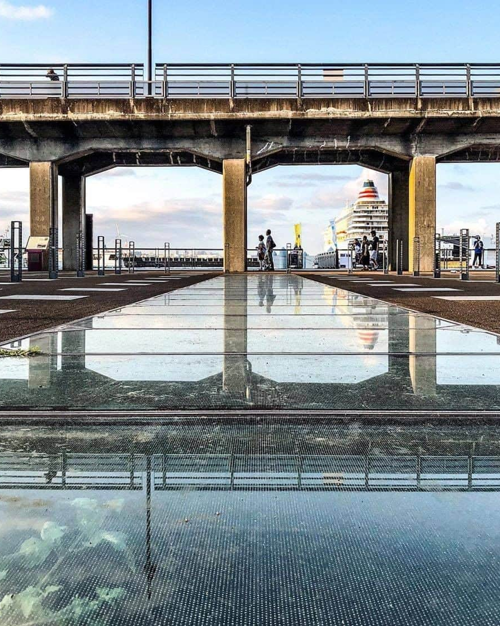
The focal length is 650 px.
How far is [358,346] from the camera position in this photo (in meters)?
4.69

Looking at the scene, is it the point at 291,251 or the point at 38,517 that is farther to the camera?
the point at 291,251

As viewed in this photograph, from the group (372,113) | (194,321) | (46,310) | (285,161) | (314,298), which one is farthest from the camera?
(285,161)

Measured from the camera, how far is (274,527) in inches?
58.7

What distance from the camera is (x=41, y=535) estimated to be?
1452 millimetres

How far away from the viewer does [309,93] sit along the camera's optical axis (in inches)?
1039

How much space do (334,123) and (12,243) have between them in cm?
1493

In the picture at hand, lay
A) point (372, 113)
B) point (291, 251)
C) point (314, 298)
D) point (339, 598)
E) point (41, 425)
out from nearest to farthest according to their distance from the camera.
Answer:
point (339, 598), point (41, 425), point (314, 298), point (372, 113), point (291, 251)

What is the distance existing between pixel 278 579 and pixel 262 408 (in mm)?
1470

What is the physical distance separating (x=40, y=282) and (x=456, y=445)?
15.7 meters

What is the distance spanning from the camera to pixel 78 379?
11.1 feet

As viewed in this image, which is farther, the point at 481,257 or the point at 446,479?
the point at 481,257

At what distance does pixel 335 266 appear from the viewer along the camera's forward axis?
45.5 metres

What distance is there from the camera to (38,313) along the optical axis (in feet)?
23.8

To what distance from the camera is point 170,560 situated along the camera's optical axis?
1344 mm

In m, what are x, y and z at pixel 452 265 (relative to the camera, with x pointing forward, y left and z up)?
(50.42, -15.99, 3.77)

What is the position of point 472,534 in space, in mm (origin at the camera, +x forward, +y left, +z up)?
(1440, -496, -494)

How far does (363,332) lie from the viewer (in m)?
5.59

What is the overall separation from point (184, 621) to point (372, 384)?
7.28 ft

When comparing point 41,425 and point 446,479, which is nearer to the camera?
point 446,479

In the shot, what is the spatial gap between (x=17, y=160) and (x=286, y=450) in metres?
34.1

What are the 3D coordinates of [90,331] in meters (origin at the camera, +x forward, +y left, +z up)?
(5.61, 1.37, -0.16)

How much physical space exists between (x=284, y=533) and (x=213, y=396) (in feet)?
5.01
